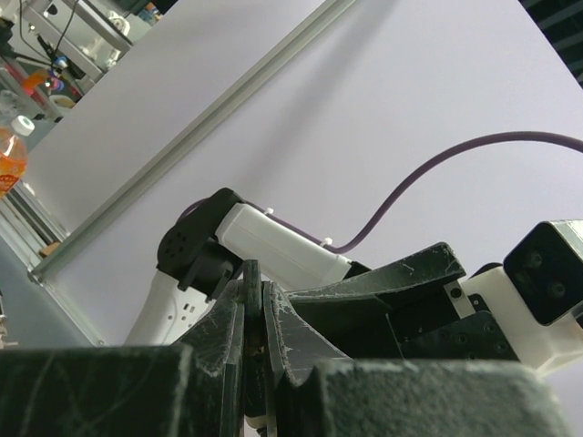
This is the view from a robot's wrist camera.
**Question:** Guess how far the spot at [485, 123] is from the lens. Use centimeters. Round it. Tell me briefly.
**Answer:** Looks like 64 cm.

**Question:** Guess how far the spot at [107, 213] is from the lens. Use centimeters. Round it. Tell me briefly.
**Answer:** Looks like 68 cm.

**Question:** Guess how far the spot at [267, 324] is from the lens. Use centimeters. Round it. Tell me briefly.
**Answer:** Looks like 10 cm.

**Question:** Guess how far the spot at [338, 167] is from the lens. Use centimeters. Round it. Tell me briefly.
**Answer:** Looks like 66 cm.

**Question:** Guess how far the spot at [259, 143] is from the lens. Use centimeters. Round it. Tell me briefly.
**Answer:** Looks like 67 cm.

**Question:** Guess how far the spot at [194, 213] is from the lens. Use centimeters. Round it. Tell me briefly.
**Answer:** Looks like 48 cm.

